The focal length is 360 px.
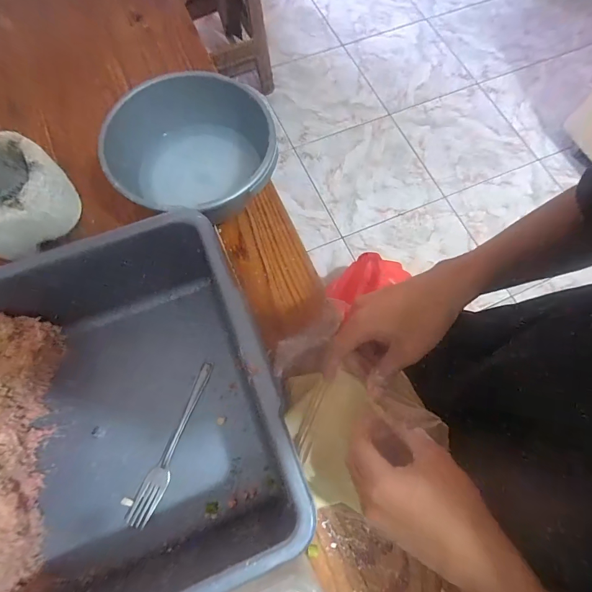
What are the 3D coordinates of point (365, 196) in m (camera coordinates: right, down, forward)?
(0.238, -0.342, 1.222)

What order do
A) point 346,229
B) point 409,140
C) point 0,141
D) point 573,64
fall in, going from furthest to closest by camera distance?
point 573,64 → point 409,140 → point 346,229 → point 0,141

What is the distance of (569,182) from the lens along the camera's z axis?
4.103 feet

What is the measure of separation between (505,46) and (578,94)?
0.346 meters

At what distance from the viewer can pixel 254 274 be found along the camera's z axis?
44.9 cm

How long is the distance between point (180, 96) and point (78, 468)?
0.444m

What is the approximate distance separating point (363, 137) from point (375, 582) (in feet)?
4.256

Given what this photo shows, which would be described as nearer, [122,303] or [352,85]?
[122,303]

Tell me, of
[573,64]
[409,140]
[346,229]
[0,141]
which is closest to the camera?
[0,141]

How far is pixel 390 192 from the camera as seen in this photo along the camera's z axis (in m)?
1.233

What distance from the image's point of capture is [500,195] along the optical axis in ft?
4.057

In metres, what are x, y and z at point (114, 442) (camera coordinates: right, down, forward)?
(-0.198, 0.160, 0.387)

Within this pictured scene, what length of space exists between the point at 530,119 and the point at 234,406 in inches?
62.53

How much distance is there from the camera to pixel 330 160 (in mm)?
1278

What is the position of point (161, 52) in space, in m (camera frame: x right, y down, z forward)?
(-0.219, -0.394, 0.576)

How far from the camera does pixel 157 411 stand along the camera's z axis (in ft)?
1.311

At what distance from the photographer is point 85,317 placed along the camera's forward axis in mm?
421

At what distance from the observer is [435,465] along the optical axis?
253 mm

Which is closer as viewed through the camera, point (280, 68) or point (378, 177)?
point (378, 177)

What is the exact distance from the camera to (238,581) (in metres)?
0.245

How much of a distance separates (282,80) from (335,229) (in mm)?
709

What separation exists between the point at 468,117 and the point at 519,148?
0.712ft

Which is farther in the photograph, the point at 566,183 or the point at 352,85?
the point at 352,85
